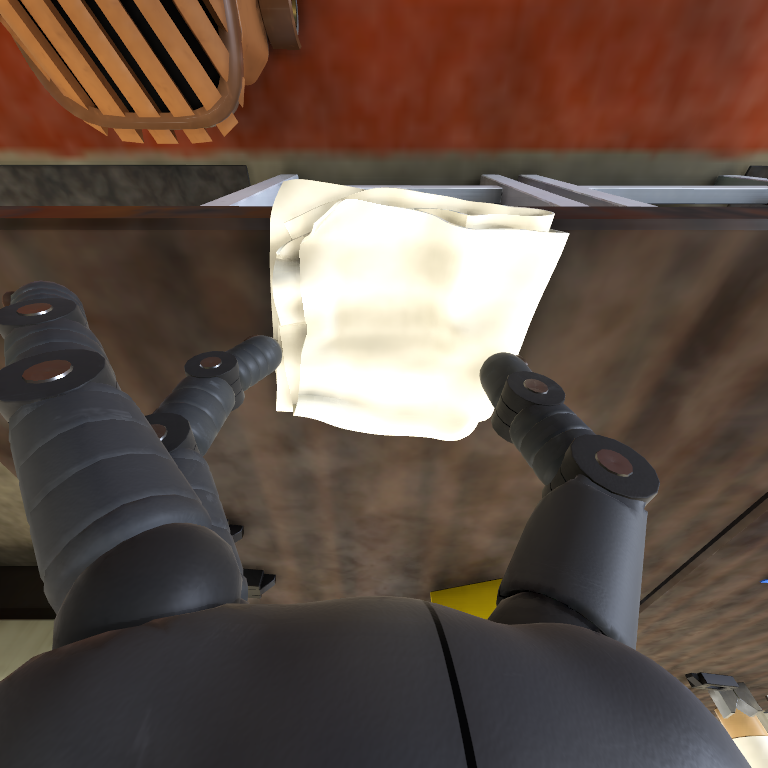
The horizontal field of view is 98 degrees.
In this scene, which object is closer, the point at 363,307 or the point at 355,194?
the point at 355,194

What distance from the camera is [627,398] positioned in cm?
20.8

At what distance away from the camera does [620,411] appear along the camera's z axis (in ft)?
0.703

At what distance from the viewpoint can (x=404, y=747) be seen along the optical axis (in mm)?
24

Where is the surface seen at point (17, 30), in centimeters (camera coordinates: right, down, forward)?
(-49.7, -48.0, 44.8)

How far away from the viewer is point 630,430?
0.225m

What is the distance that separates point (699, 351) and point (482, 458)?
140 millimetres

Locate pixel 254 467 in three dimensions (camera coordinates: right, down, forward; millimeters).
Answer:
(-97, 62, 247)

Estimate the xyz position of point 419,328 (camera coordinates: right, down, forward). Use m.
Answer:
(0.018, -0.029, 0.172)

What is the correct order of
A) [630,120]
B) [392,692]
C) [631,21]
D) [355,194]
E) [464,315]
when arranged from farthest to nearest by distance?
[630,120] > [631,21] > [464,315] > [355,194] > [392,692]

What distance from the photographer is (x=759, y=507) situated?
0.938 feet

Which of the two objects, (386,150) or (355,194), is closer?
(355,194)

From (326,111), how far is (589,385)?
2.901 ft

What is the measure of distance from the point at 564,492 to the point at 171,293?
18.7cm

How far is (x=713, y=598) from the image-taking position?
0.395 metres

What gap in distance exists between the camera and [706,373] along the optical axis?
19.6 centimetres

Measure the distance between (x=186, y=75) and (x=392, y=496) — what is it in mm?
674

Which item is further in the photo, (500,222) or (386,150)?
(386,150)

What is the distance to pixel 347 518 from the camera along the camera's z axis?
0.289 m

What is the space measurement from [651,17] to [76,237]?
1.103 meters

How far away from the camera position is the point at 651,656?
534 mm

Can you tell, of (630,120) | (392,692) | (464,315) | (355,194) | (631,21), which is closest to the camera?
(392,692)

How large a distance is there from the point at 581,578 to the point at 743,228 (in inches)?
7.35
